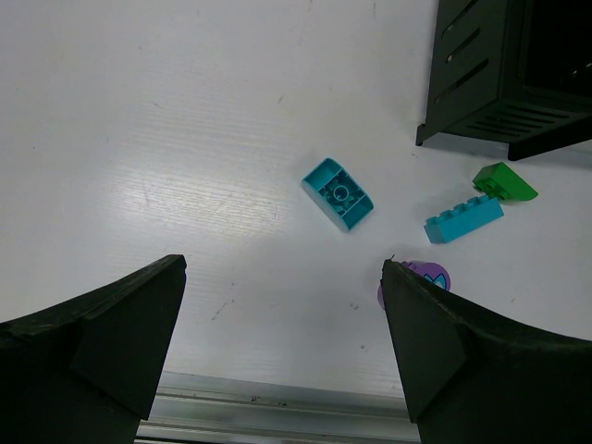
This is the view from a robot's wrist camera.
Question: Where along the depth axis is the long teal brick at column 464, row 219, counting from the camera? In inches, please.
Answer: The long teal brick at column 464, row 219 sits about 13.1 in away.

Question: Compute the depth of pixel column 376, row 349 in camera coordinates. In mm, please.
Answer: About 354 mm from the camera.

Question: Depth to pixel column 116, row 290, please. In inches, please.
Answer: It's 4.0 in away.

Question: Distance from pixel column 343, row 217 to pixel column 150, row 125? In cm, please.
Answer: Best guess: 20.1 cm.

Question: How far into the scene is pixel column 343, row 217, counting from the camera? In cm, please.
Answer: Close to 32.4 cm.

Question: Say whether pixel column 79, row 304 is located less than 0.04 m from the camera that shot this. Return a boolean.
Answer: false

